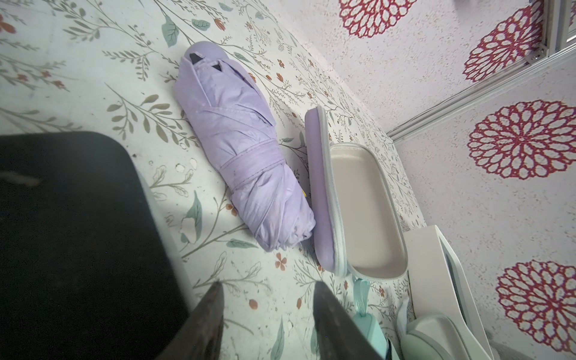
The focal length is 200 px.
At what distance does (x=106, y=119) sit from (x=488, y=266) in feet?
2.645

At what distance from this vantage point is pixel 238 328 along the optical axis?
0.408 feet

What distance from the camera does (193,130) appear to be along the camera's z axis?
0.157 m

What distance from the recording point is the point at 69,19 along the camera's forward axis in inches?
5.01

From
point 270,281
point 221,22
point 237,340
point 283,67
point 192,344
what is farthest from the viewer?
point 283,67

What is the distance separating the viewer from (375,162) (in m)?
0.300

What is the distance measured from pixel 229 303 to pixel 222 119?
110 mm

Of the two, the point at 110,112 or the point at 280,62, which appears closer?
the point at 110,112

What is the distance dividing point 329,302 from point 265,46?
0.319 meters

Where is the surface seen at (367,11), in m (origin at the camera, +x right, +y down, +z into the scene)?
(0.206, -0.345, 0.443)

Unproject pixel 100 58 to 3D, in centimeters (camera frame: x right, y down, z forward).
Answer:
(-11.3, -7.3, 13.1)

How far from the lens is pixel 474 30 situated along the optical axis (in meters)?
0.492

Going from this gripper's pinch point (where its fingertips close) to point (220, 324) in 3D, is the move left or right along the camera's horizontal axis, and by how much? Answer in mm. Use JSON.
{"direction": "left", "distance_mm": 22}

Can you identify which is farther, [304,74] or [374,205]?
[304,74]

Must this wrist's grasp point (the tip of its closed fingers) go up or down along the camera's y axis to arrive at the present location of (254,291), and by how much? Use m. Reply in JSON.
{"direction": "down", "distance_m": 0.024}

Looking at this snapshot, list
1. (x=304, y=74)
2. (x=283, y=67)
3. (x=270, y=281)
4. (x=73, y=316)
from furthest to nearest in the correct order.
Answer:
(x=304, y=74)
(x=283, y=67)
(x=270, y=281)
(x=73, y=316)

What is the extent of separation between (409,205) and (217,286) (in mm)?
630

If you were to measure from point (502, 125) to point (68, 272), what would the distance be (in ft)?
2.952

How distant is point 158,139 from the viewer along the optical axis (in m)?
0.136

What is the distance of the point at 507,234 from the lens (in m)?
0.511

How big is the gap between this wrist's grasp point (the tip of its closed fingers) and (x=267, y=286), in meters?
0.059

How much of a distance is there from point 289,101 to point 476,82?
0.706 m

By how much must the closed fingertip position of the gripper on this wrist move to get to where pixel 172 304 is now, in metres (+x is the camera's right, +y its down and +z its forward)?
(-0.053, 0.011, 0.010)

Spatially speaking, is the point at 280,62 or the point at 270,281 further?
the point at 280,62

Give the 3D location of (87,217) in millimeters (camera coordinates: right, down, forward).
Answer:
(-89, 18, 96)

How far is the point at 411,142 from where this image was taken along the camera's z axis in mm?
738

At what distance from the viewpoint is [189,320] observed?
7.0 cm
